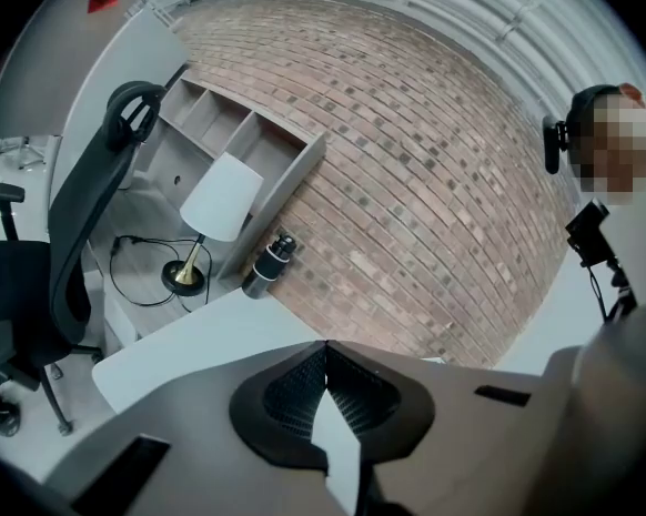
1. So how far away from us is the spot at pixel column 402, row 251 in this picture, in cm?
Relative to the camera, the spot at pixel column 402, row 251 sits at a depth of 59.4 centimeters.
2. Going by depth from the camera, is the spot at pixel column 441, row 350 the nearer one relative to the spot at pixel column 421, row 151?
no
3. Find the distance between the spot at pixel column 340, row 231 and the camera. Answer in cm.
The photo places the spot at pixel column 340, row 231 at a depth of 61.3 centimeters.
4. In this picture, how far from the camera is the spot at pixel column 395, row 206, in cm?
The range from the camera to the spot at pixel column 395, row 206 is 57.7 centimeters.
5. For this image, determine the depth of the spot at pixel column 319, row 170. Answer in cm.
The z-distance from the camera to the spot at pixel column 319, row 170 is 59.3 centimeters.
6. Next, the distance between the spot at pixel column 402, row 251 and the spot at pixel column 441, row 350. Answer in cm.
The direct distance between the spot at pixel column 402, row 251 and the spot at pixel column 441, row 350 works out to 51.7 centimeters.
